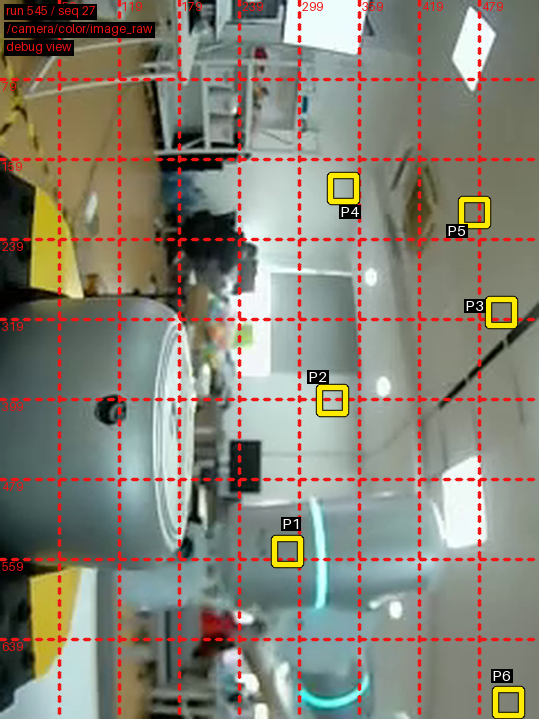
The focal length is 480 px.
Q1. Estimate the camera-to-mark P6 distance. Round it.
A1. Depth: 2.1 m.

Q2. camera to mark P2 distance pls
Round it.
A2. Estimated at 5.3 m.

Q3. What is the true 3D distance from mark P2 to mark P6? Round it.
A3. My estimate is 3.6 m.

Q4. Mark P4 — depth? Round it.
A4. About 5.3 m from the camera.

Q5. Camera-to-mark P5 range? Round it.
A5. The depth is 3.2 m.

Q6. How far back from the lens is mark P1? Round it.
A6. The camera is 0.4 m from mark P1.

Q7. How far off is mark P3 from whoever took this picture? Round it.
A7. 2.8 m or so.

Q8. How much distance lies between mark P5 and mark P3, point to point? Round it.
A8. I'd say 0.8 m.

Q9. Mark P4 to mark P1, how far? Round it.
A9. Around 5.5 m.

